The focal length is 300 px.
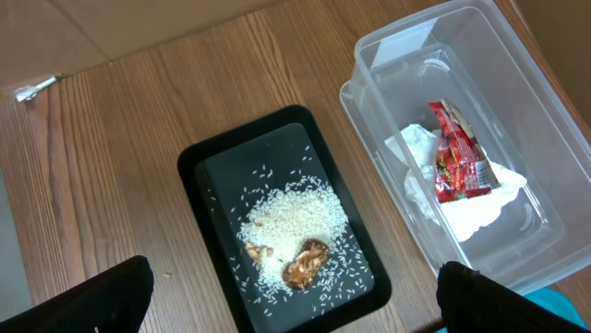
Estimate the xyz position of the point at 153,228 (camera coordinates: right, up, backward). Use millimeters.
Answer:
(-191, -80, -398)

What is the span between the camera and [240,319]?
14.67 inches

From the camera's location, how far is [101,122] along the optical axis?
1.399 ft

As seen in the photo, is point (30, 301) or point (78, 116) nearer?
point (30, 301)

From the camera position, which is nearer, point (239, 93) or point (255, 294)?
point (255, 294)

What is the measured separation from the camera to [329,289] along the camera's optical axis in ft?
1.266

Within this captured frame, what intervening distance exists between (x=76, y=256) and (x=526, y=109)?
2.004ft

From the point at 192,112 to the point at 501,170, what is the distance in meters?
0.440

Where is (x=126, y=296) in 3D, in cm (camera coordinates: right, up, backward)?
(-4.7, -3.5, -8.1)

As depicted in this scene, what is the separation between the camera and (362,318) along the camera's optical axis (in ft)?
1.246

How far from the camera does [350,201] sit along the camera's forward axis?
16.13 inches

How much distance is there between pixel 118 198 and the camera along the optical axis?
0.405 m

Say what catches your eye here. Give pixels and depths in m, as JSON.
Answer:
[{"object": "brown food scrap", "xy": [307, 262], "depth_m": 0.382}, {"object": "red wrapper", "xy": [458, 158], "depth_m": 0.363}]

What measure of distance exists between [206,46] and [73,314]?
1.493 ft

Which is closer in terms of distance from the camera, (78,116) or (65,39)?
(65,39)

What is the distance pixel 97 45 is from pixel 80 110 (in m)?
0.096

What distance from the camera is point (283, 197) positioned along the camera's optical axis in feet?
1.338

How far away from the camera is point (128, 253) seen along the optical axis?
39.1 centimetres
